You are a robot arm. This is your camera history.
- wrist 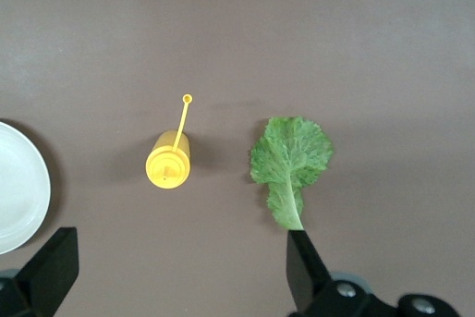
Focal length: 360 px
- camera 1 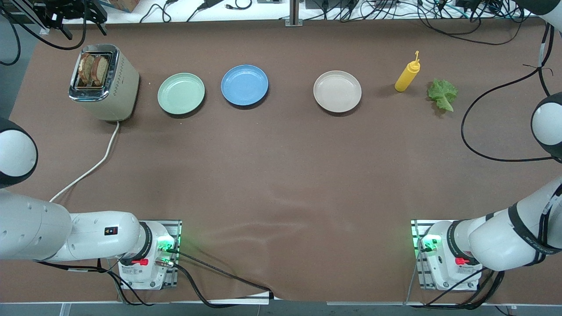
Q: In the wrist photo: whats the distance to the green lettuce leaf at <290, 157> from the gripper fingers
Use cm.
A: 37.2 cm
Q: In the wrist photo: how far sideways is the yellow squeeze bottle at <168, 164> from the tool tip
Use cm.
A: Left: 3.0 cm
